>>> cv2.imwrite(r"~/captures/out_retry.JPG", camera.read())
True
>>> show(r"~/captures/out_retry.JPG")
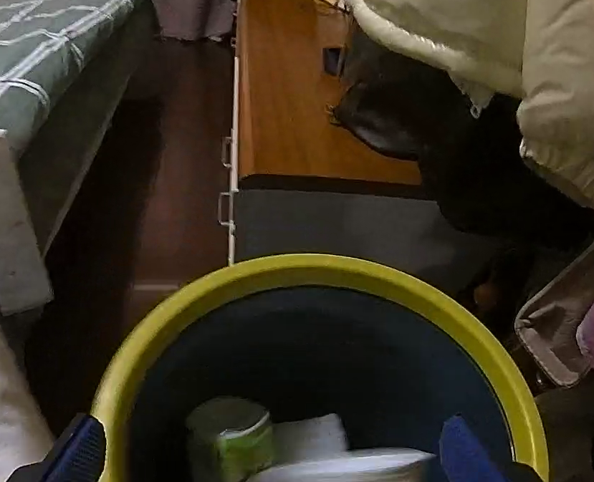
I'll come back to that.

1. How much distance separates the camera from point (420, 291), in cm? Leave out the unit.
26.2
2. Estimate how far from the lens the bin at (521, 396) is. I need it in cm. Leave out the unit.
21.5
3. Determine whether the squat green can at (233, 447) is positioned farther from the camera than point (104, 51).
No
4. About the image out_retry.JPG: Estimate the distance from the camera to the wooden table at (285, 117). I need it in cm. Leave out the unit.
67.6
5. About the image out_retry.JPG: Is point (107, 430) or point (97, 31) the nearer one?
point (107, 430)
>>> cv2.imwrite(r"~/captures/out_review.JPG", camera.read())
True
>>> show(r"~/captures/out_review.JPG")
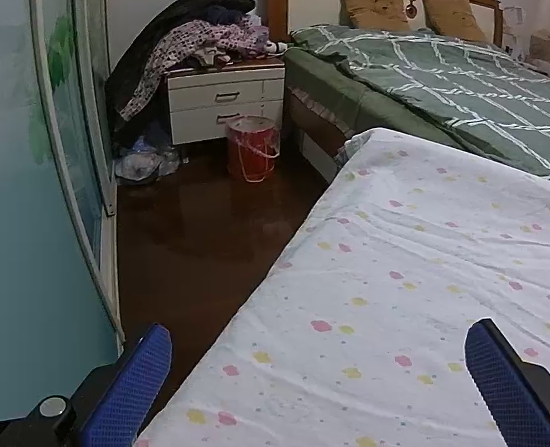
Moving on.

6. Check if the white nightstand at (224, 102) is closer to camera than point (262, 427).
No
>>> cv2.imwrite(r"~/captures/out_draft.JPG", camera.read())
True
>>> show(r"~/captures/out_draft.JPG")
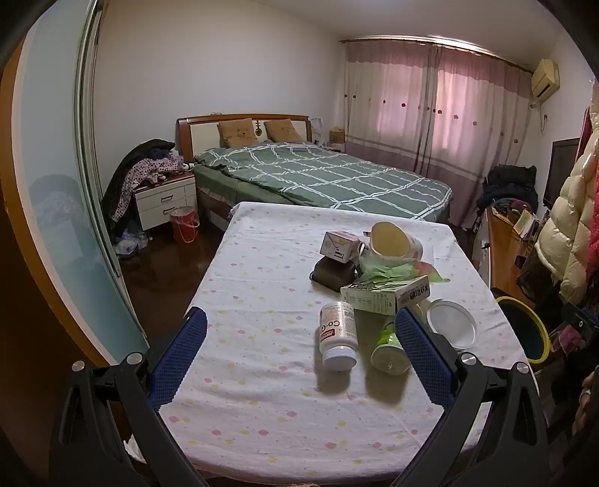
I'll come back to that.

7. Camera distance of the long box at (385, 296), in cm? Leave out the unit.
25.6
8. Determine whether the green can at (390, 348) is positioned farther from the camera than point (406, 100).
No
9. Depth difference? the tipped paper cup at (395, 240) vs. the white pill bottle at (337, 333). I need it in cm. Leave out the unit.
8.1
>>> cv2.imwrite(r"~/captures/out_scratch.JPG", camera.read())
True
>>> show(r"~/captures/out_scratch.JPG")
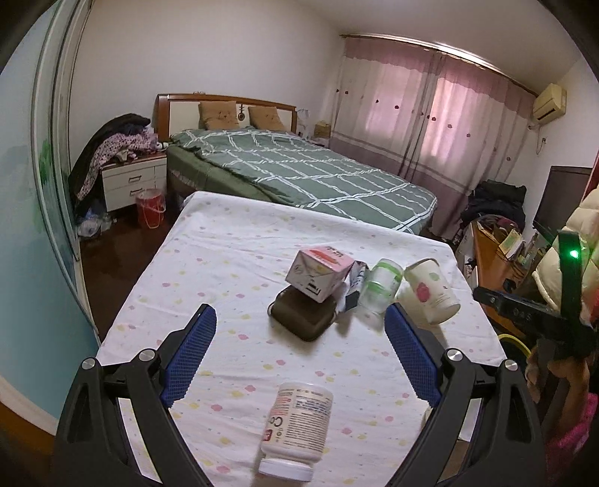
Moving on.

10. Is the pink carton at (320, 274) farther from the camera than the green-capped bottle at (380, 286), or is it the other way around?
green-capped bottle
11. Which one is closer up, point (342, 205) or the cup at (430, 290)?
cup at (430, 290)
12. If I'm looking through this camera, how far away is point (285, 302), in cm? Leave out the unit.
25.2
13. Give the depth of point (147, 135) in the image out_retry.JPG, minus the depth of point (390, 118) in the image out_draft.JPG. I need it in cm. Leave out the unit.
-99.5
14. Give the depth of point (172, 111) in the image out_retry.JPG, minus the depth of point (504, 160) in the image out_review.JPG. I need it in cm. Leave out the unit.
115.1
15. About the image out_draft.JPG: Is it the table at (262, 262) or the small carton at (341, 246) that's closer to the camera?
small carton
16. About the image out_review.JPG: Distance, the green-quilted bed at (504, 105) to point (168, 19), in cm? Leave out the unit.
156.3
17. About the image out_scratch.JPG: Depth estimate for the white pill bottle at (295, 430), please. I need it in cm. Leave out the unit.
12.4
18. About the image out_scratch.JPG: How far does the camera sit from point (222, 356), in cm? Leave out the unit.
20.6
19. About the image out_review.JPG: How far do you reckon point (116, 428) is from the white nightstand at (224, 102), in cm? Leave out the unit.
183.9
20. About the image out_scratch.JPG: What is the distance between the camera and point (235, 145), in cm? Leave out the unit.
183.1
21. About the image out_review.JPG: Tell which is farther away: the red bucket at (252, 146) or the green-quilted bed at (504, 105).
red bucket
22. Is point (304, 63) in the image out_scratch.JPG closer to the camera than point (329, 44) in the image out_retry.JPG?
No
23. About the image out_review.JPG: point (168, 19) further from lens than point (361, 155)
Yes
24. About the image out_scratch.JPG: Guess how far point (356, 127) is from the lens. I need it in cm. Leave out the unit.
300.7
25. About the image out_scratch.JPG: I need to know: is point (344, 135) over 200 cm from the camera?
Yes
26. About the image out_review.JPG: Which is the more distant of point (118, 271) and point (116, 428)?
point (118, 271)
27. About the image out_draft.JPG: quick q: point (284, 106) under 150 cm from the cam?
No
